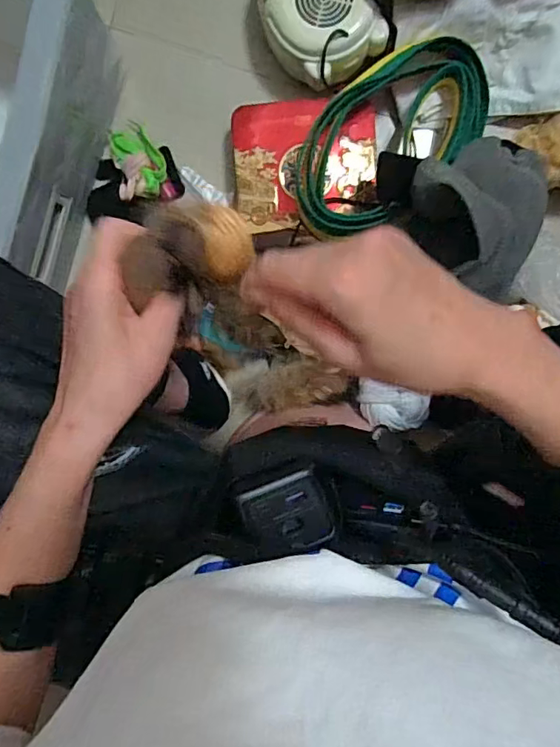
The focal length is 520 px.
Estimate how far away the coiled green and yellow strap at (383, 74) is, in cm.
61.4
